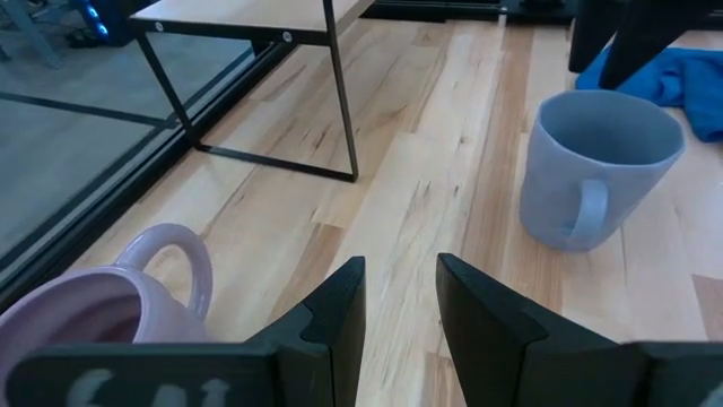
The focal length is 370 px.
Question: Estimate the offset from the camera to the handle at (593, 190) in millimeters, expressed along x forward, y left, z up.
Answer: (222, -139, 10)

